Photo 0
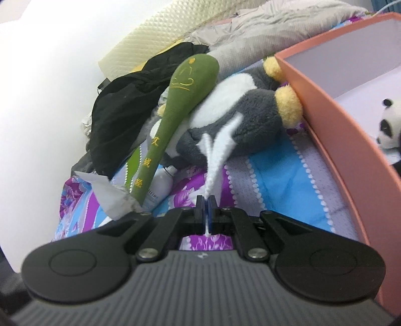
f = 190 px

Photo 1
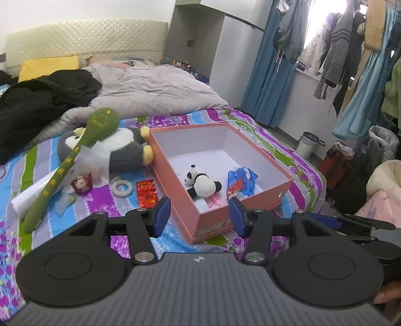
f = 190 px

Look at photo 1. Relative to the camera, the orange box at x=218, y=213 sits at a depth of 362 millimeters.
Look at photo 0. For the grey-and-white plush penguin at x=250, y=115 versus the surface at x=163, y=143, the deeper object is the surface at x=163, y=143.
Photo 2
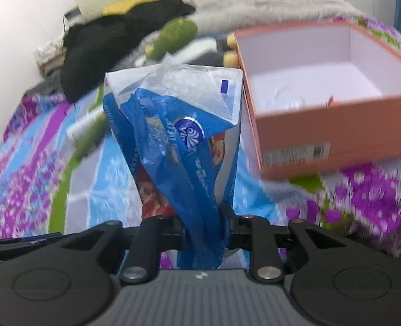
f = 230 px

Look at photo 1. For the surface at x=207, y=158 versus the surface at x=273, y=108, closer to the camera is the surface at x=207, y=158.
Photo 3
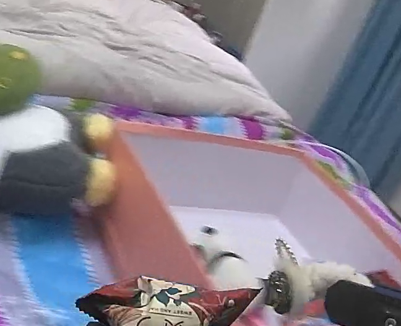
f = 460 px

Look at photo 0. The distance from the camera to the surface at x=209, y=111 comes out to 278 millimeters.
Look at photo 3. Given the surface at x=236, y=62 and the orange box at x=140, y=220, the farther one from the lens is the surface at x=236, y=62.
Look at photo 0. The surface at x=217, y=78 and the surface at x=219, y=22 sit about 979 millimeters from each other.
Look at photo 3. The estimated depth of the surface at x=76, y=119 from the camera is 577 millimeters.
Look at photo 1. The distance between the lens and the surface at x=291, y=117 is 2294 millimeters.
